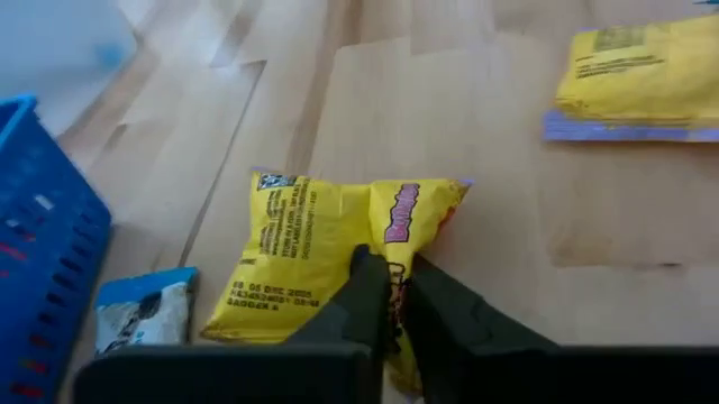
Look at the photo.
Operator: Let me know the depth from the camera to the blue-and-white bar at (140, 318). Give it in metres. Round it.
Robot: roughly 0.11 metres
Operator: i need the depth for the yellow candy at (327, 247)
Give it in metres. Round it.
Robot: roughly 0.11 metres
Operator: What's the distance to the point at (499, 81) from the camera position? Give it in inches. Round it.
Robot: roughly 6 inches
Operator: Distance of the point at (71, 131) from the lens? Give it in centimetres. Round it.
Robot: roughly 22 centimetres
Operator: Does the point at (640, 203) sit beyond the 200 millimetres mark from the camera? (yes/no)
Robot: no
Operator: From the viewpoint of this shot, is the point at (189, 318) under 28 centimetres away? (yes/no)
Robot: yes
